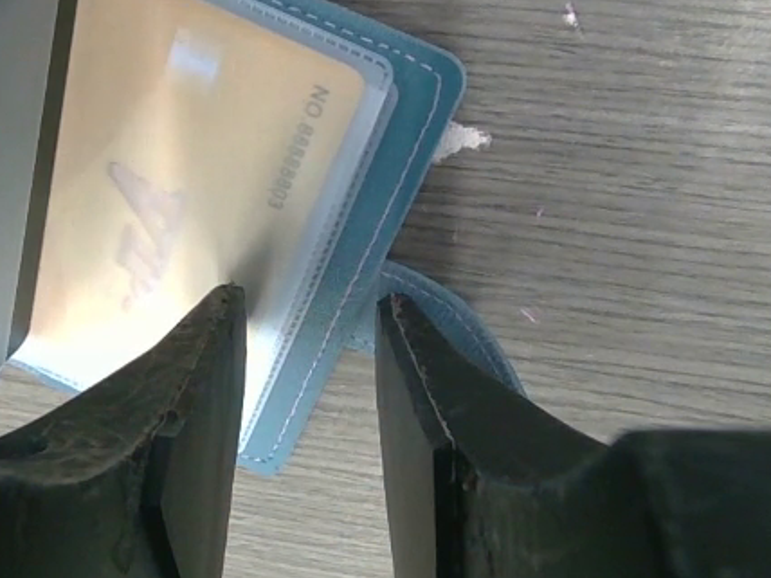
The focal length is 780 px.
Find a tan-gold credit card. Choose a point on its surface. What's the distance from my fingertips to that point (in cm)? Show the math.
Where the fingertips would meet: at (307, 311), depth ≈ 14.9 cm
Tan-gold credit card: at (209, 116), depth ≈ 13.5 cm
Ahead = object depth - fingertip depth = 13.5 - 14.9 = -1.4 cm
Right of the fingertips ≈ -1.7 cm
Down from the fingertips ≈ -3.5 cm
Distance = √(ahead² + right² + down²) = √((-1.4)² + (-1.7)² + (-3.5)²) = 4.1 cm
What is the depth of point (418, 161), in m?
0.134
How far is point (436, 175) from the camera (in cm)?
13.7
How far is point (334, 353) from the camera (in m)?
0.155
